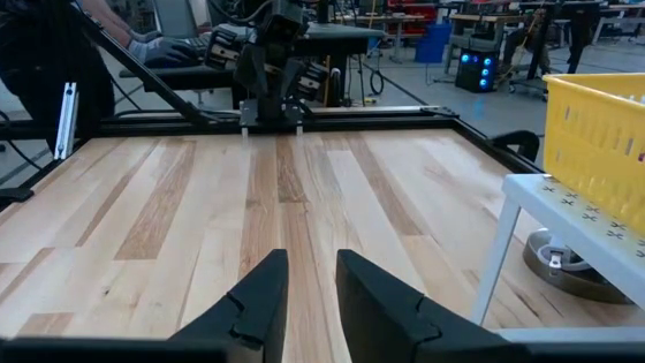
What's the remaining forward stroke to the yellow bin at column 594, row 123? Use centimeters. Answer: 9.5 cm
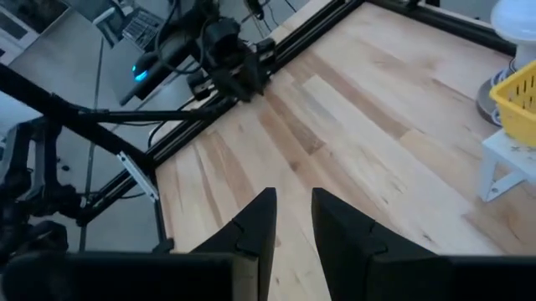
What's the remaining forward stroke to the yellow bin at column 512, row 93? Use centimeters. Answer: 14.1 cm
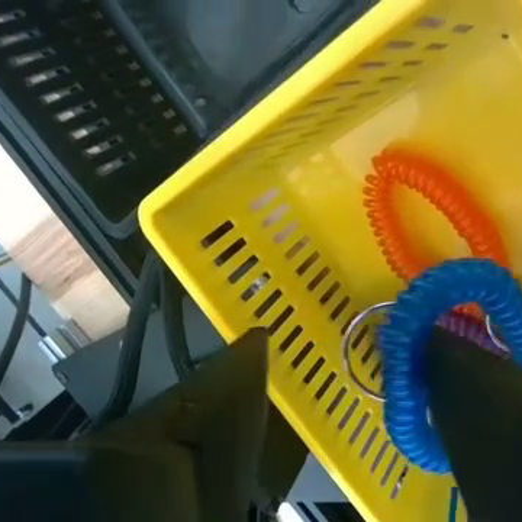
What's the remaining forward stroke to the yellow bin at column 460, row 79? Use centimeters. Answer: 4.7 cm
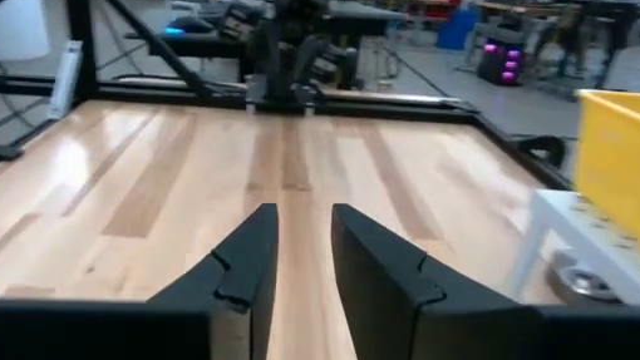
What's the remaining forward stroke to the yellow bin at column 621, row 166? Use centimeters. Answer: 9.2 cm
